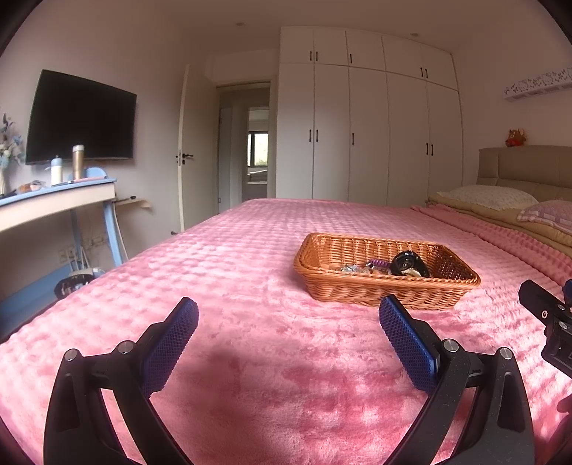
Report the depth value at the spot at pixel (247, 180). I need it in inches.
168.4
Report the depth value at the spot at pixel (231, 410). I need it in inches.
5.4
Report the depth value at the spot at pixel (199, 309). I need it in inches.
11.0
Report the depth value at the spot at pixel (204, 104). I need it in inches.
91.4
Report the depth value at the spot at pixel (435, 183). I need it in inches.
79.1
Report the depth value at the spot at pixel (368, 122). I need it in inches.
77.1
